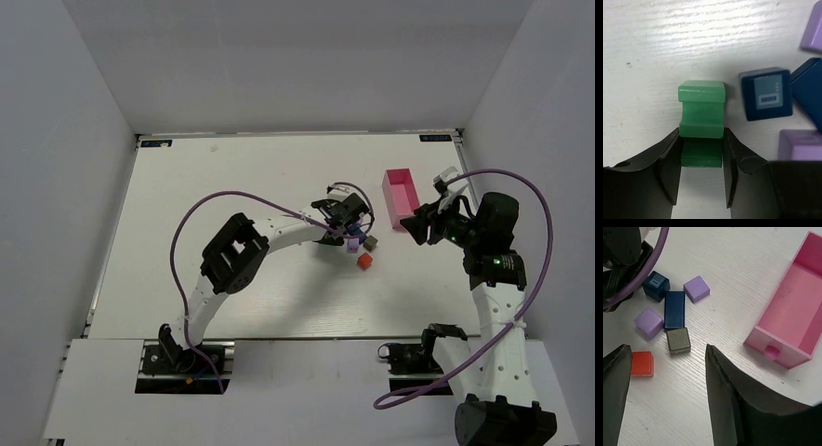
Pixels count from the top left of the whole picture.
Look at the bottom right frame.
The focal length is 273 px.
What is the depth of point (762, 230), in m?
0.46
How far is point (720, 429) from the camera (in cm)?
9.6
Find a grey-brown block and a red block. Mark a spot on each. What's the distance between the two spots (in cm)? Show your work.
Grey-brown block: at (679, 339), depth ≈ 36.8 cm
Red block: at (641, 363), depth ≈ 35.6 cm
Difference in the image plane ≈ 5.8 cm
Depth difference = 36.8 - 35.6 = 1.2 cm
Straight-line distance = √(difference in the image plane² + depth difference²) = √(5.8² + 1.2²) = 5.9 cm
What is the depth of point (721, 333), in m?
0.40
